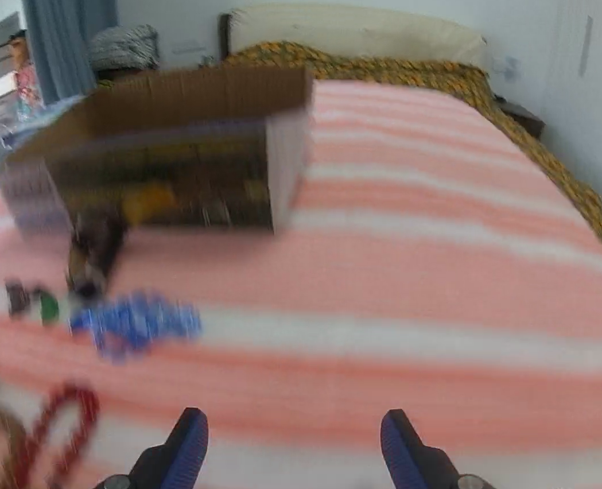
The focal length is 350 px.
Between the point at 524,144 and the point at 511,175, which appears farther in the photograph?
the point at 524,144

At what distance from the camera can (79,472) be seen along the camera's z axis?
11.7 cm

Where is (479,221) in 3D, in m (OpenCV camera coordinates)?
(0.152, -0.026, 0.277)

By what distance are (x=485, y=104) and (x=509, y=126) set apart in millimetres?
362

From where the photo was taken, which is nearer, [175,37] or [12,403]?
[12,403]

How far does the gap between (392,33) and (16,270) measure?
2.329 metres

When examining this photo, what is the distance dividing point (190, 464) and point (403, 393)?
110 mm

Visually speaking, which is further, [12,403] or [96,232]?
[96,232]

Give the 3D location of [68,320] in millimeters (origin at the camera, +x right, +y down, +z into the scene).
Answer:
(-156, 43, 195)

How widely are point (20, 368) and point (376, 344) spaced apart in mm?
222

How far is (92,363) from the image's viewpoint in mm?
169

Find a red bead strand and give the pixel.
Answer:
(64, 433)

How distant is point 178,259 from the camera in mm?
238

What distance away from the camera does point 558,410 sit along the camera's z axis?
0.461 ft

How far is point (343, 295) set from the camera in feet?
0.686

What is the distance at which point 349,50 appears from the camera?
1.986 meters

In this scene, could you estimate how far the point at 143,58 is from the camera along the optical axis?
6.626 ft

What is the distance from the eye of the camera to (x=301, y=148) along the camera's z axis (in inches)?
10.23
